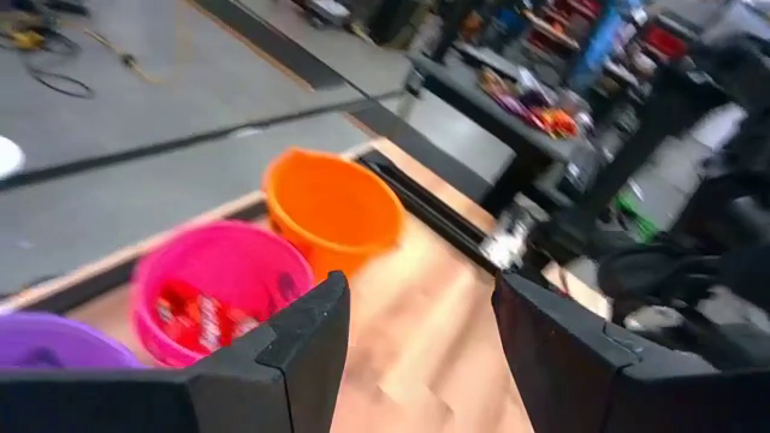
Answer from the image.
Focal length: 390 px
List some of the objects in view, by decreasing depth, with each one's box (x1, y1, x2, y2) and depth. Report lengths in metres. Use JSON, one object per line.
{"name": "orange bucket", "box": [263, 148, 405, 280], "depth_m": 0.536}
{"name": "pink bucket", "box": [131, 221, 314, 367], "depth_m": 0.405}
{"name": "red candy wrapper", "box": [199, 296, 225, 352], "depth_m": 0.379}
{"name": "red candy wrapper", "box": [156, 280, 197, 324], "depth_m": 0.355}
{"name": "red candy wrapper", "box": [161, 316, 200, 350], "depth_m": 0.336}
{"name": "purple bucket", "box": [0, 313, 142, 369], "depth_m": 0.241}

